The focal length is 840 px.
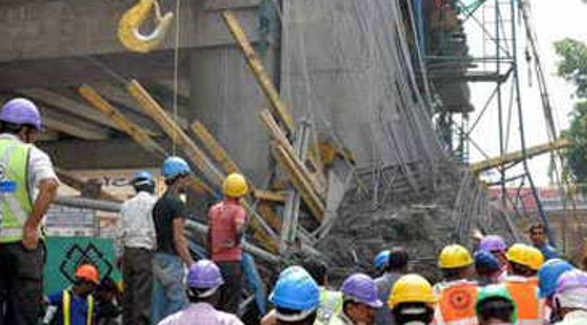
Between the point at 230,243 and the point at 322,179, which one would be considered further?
the point at 322,179

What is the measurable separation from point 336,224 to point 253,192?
1178 mm

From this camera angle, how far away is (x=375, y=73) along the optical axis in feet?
39.8

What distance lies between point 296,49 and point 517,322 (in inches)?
315

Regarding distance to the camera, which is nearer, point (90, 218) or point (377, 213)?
point (377, 213)

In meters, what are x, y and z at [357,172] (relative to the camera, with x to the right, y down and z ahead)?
(0.91, 0.15, 11.91)

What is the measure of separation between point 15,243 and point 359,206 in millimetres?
7006

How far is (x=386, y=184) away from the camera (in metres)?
11.5

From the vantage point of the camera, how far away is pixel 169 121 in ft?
33.4

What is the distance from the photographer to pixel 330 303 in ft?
17.6

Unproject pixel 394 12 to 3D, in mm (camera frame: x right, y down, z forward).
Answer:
(1503, -2232, 12376)

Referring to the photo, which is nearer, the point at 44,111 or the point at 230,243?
the point at 230,243

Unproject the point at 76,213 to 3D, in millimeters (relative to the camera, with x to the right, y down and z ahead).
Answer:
(-4479, 1040, 17442)

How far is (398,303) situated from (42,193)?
6.51ft

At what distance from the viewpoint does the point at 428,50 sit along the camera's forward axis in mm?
18634

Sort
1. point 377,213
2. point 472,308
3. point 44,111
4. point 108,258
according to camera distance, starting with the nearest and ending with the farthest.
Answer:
1. point 472,308
2. point 377,213
3. point 108,258
4. point 44,111

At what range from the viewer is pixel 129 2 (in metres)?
13.0

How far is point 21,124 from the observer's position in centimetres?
476

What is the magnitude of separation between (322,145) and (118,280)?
12.8 ft

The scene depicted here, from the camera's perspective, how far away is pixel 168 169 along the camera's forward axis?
7241 mm

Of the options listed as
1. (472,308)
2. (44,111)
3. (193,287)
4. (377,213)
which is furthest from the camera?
(44,111)

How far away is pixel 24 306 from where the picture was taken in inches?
182

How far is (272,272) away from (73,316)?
2975 mm
